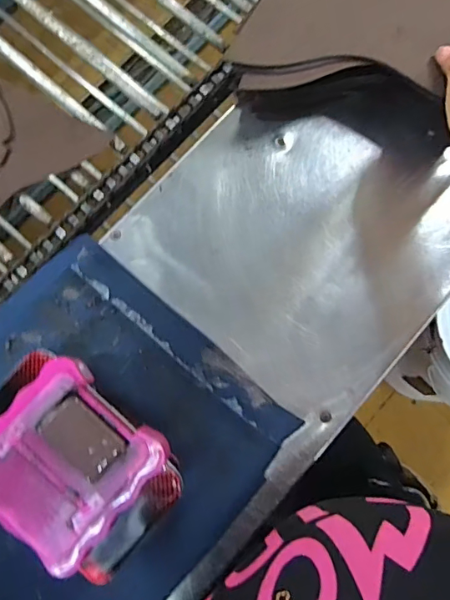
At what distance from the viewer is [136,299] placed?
48.2cm

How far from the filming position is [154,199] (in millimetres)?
512

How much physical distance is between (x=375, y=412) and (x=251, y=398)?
0.863 meters

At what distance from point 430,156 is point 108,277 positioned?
0.363 metres

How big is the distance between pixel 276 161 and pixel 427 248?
0.181 metres

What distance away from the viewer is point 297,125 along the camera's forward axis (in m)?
0.537

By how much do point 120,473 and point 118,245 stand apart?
0.243 meters

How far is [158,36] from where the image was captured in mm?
573

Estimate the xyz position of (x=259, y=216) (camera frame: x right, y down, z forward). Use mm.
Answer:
(34, -86, 511)

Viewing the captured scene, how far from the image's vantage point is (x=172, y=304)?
1.598 feet

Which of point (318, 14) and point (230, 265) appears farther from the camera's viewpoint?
point (318, 14)

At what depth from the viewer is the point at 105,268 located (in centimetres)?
48.5

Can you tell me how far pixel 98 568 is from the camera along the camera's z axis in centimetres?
34.0

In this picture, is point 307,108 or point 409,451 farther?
point 409,451

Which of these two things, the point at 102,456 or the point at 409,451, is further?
the point at 409,451

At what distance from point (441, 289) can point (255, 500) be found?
27.4 centimetres

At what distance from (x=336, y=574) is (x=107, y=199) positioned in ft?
1.337

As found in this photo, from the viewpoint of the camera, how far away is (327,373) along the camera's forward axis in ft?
1.610

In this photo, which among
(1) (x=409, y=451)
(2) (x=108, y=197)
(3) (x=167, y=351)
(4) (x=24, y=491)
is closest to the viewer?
(4) (x=24, y=491)

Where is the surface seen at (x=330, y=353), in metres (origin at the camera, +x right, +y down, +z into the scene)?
(0.102, 0.052, 0.494)

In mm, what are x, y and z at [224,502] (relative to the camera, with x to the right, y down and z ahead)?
(-1, 184, 450)

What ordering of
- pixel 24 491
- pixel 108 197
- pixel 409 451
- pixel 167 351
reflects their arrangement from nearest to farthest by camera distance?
pixel 24 491 < pixel 167 351 < pixel 108 197 < pixel 409 451

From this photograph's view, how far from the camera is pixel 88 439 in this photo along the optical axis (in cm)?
33.2
